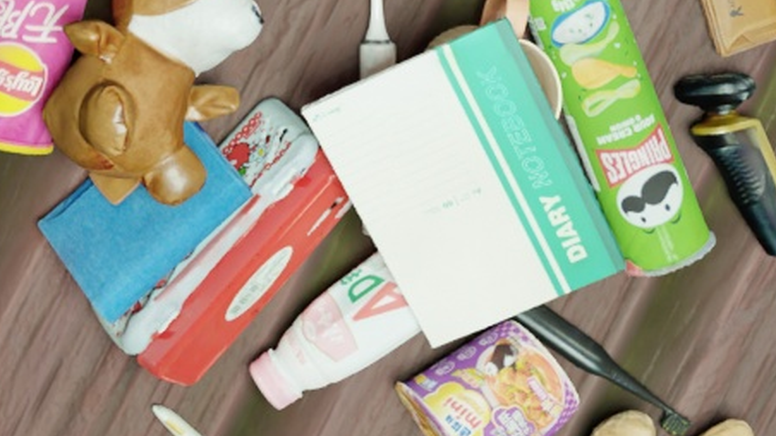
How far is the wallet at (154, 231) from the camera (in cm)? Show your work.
Edges: (72, 279), (218, 148)
Real size: about 13.5 cm
Size in pixels = sqrt((218 - 72)^2 + (279 - 148)^2) = 196 px
Focal length: about 1580 px
Distance = focal length * real size / size in pixels = 1580 * 13.5 / 196 = 108.8 cm
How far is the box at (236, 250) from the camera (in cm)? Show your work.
Edges: (314, 137), (126, 353)
Real size: about 20.3 cm
Size in pixels = sqrt((314 - 126)^2 + (353 - 137)^2) = 286 px
Distance = focal length * real size / size in pixels = 1580 * 20.3 / 286 = 112.1 cm
